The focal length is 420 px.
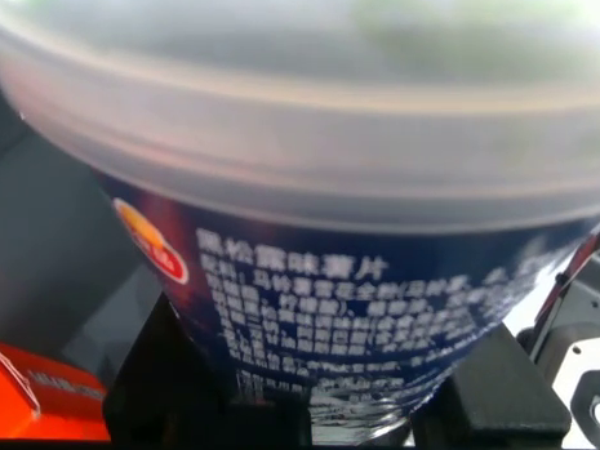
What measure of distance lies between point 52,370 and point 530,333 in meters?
0.377

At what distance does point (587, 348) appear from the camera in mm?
356

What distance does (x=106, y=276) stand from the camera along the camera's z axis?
25.8 cm

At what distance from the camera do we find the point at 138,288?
0.833 ft

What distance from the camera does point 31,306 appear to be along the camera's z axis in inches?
9.71

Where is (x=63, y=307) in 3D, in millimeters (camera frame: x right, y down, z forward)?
(-144, 50, 247)

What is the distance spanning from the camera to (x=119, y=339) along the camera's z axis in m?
0.237

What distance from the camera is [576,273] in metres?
0.398

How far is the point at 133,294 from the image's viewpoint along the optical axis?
0.251 meters

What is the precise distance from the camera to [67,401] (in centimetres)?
15.5

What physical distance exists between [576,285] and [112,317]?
391mm

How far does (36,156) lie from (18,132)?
0.085 ft

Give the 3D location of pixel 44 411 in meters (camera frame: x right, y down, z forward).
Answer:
(-0.085, 0.063, 0.135)

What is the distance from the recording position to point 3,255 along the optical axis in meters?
0.264

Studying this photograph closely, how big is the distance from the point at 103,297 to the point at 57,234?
0.201ft

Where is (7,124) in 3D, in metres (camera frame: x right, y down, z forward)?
(-0.218, -0.075, 0.300)

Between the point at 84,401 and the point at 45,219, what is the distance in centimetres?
15.8
